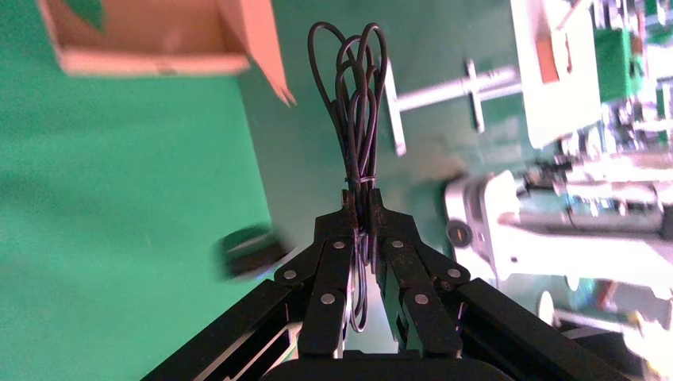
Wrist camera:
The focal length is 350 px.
distance from camera to point column 74, row 150 (m): 0.343
point column 213, row 182 camera range (m): 0.439
point column 255, row 351 depth value (m): 0.087
point column 144, row 144 observed depth (m): 0.384
lens-to-point column 82, row 166 distance (m): 0.347
